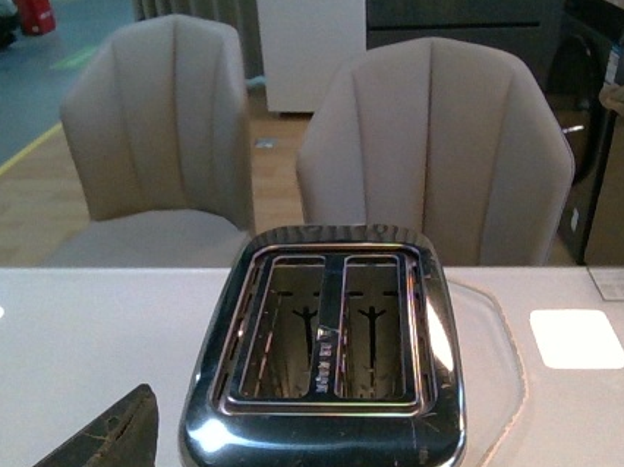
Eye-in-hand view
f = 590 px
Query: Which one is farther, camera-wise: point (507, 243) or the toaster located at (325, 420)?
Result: point (507, 243)
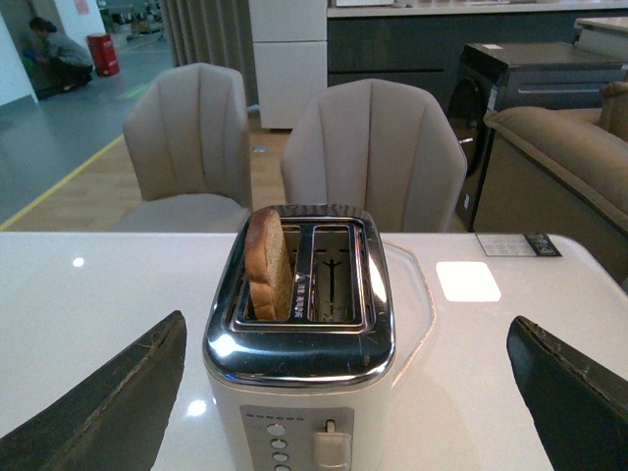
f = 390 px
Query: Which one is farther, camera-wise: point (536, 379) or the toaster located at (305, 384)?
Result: the toaster located at (305, 384)
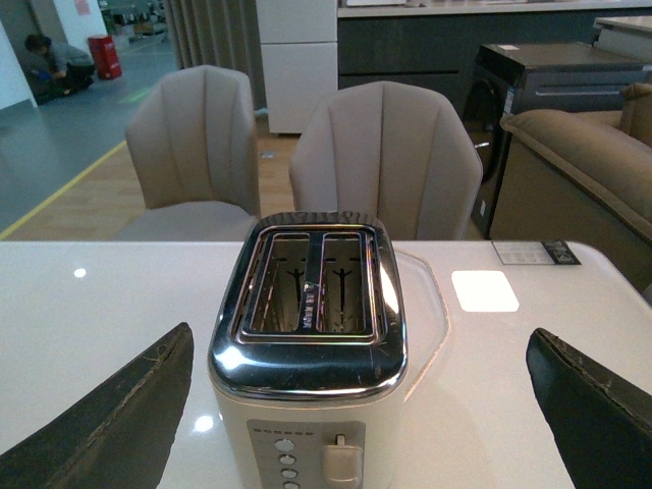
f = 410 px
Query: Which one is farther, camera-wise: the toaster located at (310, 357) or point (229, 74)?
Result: point (229, 74)
